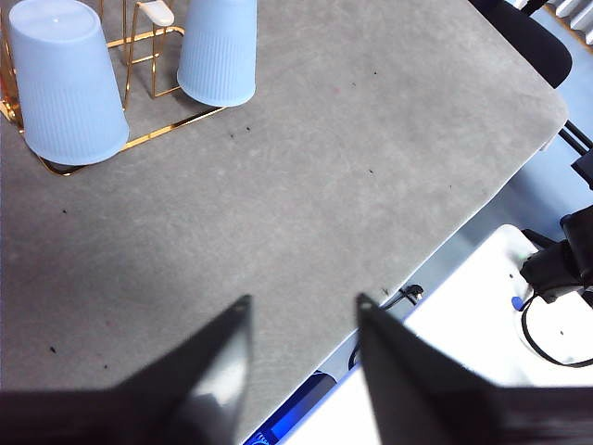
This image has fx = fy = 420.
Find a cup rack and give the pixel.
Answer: [149, 138]
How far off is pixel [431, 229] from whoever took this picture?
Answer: Approx. 531 millimetres
